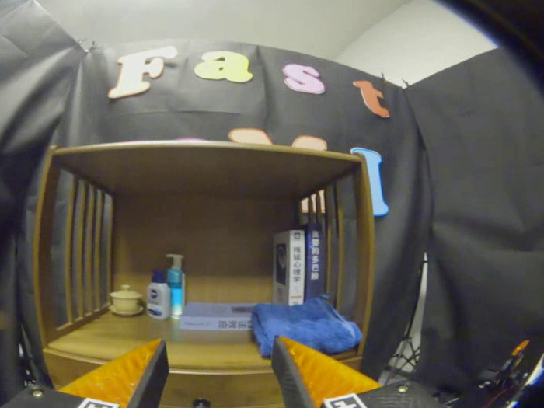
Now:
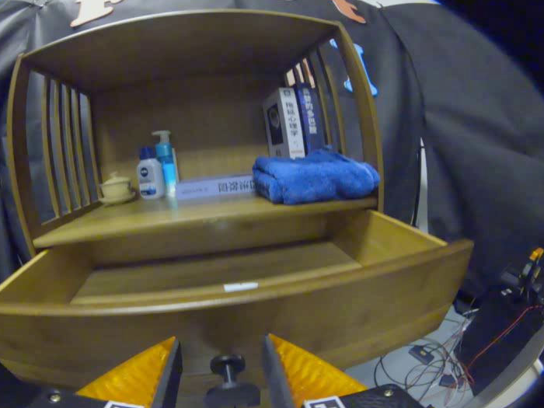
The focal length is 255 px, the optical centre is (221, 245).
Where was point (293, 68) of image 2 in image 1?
[309, 197]
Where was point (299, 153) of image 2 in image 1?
[298, 299]
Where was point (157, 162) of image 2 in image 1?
[166, 286]
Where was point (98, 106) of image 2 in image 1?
[120, 210]
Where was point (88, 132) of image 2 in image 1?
[107, 237]
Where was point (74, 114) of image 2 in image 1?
[97, 218]
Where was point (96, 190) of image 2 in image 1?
[107, 298]
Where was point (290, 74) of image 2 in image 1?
[305, 203]
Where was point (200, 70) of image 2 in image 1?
[221, 193]
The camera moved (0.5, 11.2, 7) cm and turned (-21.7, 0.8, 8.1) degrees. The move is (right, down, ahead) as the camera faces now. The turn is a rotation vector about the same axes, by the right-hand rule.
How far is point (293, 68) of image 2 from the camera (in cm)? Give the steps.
Match in image 1: (309, 197)
Lens distortion: too large to triangulate
Estimated depth ≈ 47.7 cm
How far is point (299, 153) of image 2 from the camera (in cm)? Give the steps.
Match in image 1: (298, 299)
Lens distortion: too large to triangulate
Estimated depth ≈ 46.4 cm
